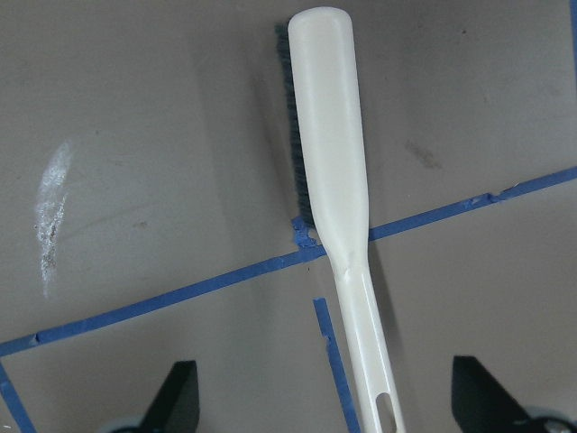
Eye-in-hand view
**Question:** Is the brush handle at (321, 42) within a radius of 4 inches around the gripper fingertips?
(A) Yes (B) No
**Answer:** (B) No

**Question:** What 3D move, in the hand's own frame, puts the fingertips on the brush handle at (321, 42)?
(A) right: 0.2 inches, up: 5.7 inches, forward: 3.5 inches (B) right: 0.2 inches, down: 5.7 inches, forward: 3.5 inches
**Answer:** (A) right: 0.2 inches, up: 5.7 inches, forward: 3.5 inches

